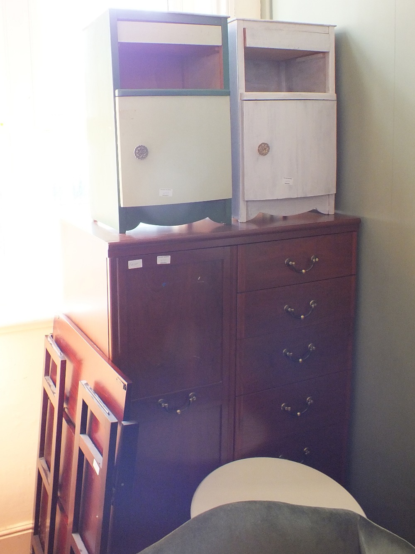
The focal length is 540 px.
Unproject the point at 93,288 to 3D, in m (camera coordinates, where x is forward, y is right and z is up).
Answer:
(1.48, -0.31, -0.03)

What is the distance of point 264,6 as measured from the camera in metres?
2.06

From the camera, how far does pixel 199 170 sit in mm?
1480

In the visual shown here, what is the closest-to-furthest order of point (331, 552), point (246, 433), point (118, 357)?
point (331, 552)
point (118, 357)
point (246, 433)

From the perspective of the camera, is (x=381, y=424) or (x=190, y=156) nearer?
(x=190, y=156)

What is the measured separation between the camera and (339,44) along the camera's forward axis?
1753mm

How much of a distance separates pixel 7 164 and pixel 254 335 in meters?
0.95

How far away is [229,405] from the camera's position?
160 cm

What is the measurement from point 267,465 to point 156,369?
436mm

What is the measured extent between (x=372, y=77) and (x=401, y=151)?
0.84 feet

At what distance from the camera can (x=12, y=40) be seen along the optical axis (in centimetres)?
169

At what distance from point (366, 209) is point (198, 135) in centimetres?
61

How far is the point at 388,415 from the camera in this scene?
173cm

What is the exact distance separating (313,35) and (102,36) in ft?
2.17

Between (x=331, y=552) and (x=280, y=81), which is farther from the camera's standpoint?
(x=280, y=81)

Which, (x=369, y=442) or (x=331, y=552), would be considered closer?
(x=331, y=552)

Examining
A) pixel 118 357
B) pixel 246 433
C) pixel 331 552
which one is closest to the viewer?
pixel 331 552

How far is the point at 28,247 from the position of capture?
1.83 metres

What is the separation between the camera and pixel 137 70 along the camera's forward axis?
1.66 metres

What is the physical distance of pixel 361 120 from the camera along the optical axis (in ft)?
5.57

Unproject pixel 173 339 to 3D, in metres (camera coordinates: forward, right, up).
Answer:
(1.47, -0.09, -0.17)

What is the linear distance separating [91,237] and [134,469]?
0.60 metres

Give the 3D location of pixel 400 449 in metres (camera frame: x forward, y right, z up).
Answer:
(1.69, 0.60, -0.54)
